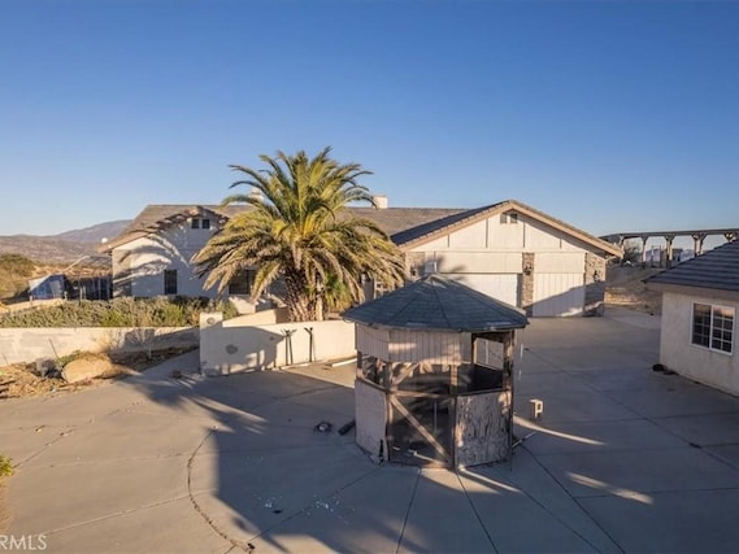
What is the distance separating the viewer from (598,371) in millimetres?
12251

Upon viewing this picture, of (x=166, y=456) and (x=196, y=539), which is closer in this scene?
(x=196, y=539)

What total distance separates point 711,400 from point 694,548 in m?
6.13

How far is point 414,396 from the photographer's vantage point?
6.96 m

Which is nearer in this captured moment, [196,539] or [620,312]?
[196,539]

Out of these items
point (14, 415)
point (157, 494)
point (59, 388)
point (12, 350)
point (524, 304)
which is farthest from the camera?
point (524, 304)

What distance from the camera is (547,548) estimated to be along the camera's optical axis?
509 centimetres

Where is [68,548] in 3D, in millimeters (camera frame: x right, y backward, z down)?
(-3287, -5404, 2966)

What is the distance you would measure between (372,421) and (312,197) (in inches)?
338

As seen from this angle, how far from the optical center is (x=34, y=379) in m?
13.1

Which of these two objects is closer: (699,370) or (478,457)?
(478,457)

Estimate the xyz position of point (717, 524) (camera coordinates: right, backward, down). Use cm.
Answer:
(400, -543, 285)

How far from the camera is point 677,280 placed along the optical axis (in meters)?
11.7

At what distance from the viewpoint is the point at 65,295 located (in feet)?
82.2

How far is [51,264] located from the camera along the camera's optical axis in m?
46.8

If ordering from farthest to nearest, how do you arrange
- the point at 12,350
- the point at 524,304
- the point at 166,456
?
the point at 524,304
the point at 12,350
the point at 166,456

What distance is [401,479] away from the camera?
6680mm

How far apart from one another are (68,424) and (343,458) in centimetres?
568

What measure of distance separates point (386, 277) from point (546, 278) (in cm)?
1013

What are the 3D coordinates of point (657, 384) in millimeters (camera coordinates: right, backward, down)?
(6733, -11073, 2517)

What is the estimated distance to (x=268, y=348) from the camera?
13147 millimetres

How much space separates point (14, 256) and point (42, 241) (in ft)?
141

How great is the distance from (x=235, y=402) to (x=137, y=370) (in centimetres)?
465
